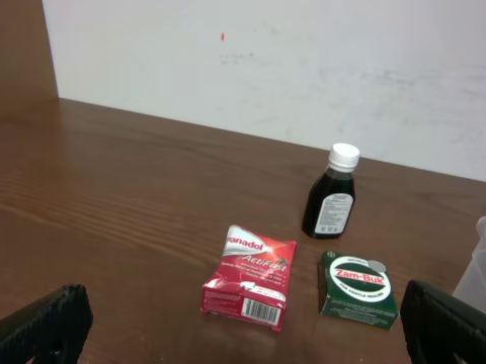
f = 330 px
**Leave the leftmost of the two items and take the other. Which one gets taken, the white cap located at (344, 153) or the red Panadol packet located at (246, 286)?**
the white cap

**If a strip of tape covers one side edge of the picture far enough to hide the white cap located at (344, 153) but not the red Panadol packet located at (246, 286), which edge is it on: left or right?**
right

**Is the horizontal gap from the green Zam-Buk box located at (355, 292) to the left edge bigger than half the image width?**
yes

